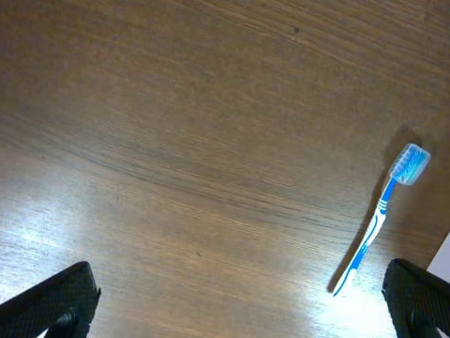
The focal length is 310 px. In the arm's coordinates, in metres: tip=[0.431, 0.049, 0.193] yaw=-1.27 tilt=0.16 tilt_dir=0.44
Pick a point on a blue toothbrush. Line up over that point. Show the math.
Blue toothbrush: pixel (412, 160)
Spot straight below the gripper: (247, 142)
Offset right in the image ≈ 0.151 m
Offset up in the image ≈ -0.011 m
Image right, in the arm's axes = (cos(yaw), sin(yaw)) = (cos(-1.27), sin(-1.27)) = (0.296, -0.955)
Image up, in the arm's axes = (-sin(yaw), cos(yaw)) = (0.955, 0.296)
Move = offset right · image right + offset up · image up = 0.151 · (0.296, -0.955) + (-0.011) · (0.955, 0.296) = (0.034, -0.147) m
New position = tip + move = (0.431, 0.049) + (0.034, -0.147) = (0.465, -0.098) m
Length of the move = √(0.034² + (-0.147)²) = 0.151 m
Lined up before moving (within 0.02 m)? 0.151 ≥ 0.02, so no
